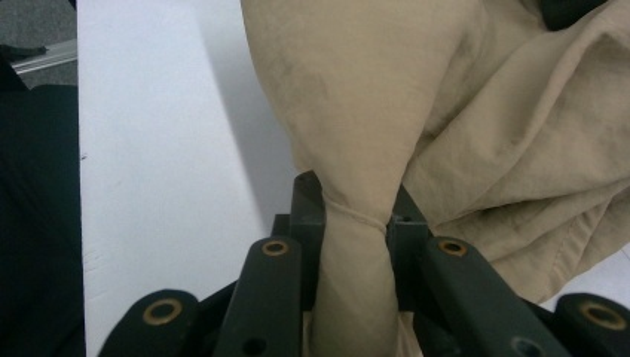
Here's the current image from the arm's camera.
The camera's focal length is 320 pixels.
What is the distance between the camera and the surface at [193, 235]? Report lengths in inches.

Approximately 5.3 in.

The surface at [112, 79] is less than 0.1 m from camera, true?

Nope.

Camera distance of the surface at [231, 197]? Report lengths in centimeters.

Approximately 14.3 cm.

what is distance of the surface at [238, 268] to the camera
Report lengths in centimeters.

Approximately 13.0 cm.

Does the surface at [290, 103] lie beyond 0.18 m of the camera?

Nope.

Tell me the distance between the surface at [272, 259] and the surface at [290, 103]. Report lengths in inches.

Approximately 1.6 in.

